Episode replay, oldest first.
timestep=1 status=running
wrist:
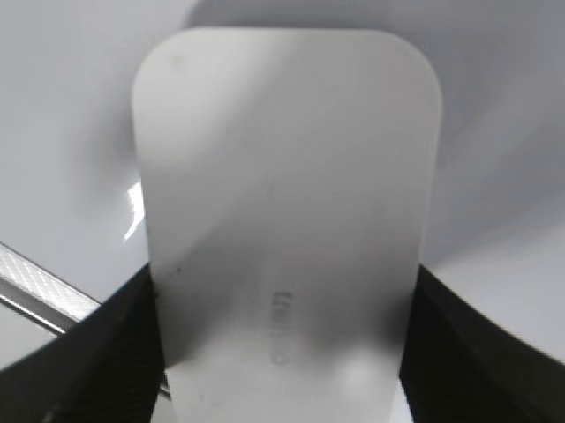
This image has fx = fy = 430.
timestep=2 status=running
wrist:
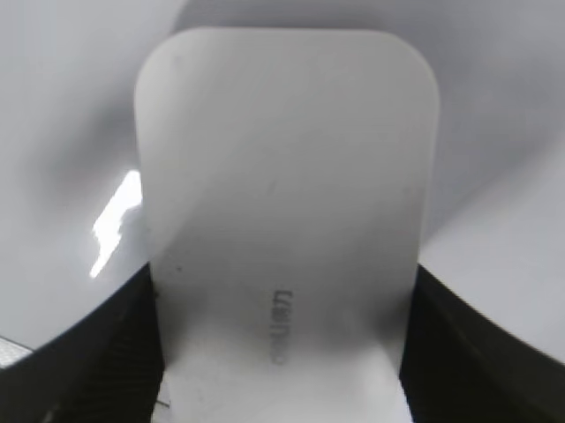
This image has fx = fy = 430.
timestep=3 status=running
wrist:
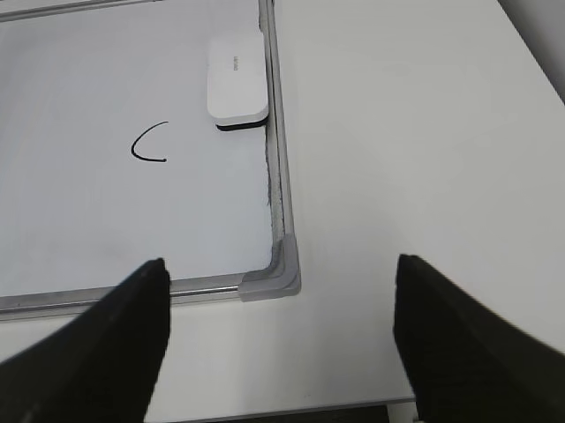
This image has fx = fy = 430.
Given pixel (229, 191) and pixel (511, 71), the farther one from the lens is pixel (511, 71).
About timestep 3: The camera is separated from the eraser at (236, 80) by 439 millimeters.
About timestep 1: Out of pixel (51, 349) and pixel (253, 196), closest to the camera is pixel (51, 349).
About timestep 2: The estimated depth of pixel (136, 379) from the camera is 90 millimeters.
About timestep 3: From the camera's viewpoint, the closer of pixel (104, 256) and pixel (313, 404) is pixel (313, 404).
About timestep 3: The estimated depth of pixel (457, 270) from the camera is 321 millimeters.
